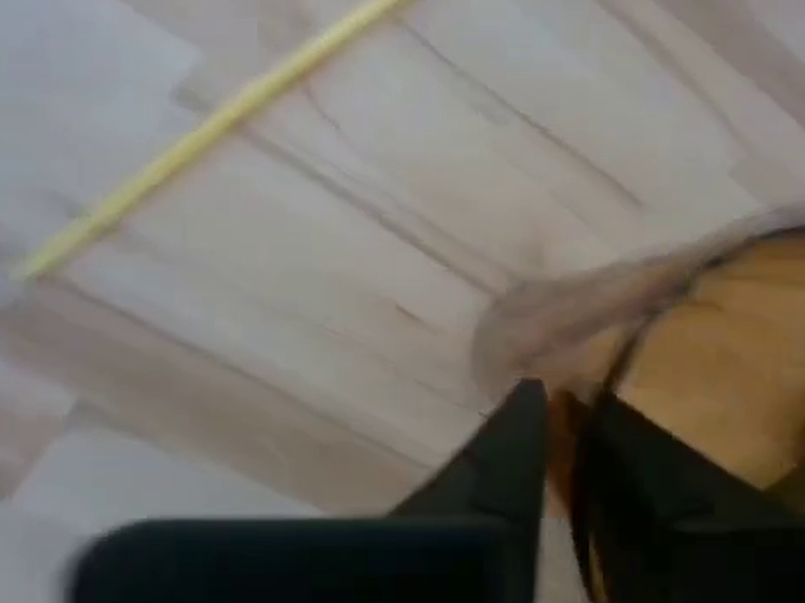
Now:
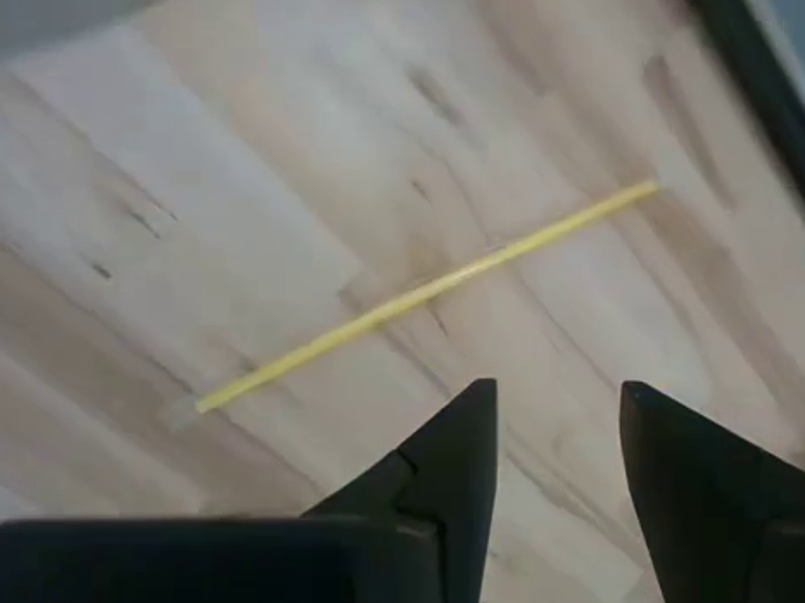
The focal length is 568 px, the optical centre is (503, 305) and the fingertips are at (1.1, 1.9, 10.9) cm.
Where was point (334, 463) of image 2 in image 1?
[213, 313]
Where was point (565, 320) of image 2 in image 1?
[490, 77]
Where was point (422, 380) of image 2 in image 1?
[311, 188]
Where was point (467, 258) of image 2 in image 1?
[335, 15]
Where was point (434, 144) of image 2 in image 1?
out of view
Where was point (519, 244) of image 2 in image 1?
out of view
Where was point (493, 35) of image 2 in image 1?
out of view
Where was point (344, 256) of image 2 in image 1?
[174, 47]
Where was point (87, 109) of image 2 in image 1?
out of view
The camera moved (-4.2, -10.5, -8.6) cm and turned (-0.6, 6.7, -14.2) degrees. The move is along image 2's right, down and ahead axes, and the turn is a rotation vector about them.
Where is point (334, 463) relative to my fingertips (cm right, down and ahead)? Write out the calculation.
In image 1: (213, 313)
Lens distortion: small
Without the rotation = (213, 313) rotated by (0.6, -6.7, 14.2) degrees = (132, 222)
Shift in y = 222 - 463 = -241 px
Pixels from centre = 222 - 305 = -83 px
Depth = (focal length × move down - pixels from centre × move ahead) / shift = (568 × (-10.5) - (-83) × (-8.6)) / (-241) = (-5964 - 713.8) / (-241) = -6677.8 / (-241) = 27.7 cm
Right of the camera = (x - centre x) × depth / focal length = (334 - 503) × 27.7 / 568 = -8.2 cm
Down from the camera = (y - centre y) × depth / focal length = (463 - 305) × 27.7 / 568 = 7.7 cm
Offset = (right, down, depth) - fingertips = (-8.2, 7.7, 27.7) - (1.1, 1.9, 10.9) = (-9.3, 5.8, 16.8) cm
If I closed now, would that point be between the fingertips? no
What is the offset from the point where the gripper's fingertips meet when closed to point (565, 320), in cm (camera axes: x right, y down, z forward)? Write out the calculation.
In image 1: (490, 77)
Lens distortion: small
Without the rotation = (490, 77) rotated by (0.6, -6.7, 14.2) degrees = (481, 65)
Shift in y = 65 - 320 = -255 px
Pixels from centre = 65 - 305 = -240 px
Depth = (focal length × move down - pixels from centre × move ahead) / shift = (568 × (-10.5) - (-240) × (-8.6)) / (-255) = (-5964 - 2064) / (-255) = -8028 / (-255) = 31.5 cm
Right of the camera = (x - centre x) × depth / focal length = (565 - 503) × 31.5 / 568 = 3.4 cm
Down from the camera = (y - centre y) × depth / focal length = (320 - 305) × 31.5 / 568 = 0.8 cm
Offset = (right, down, depth) - fingertips = (3.4, 0.8, 31.5) - (1.1, 1.9, 10.9) = (2.3, -1.1, 20.6) cm
If I closed now, would that point be between the fingertips? no
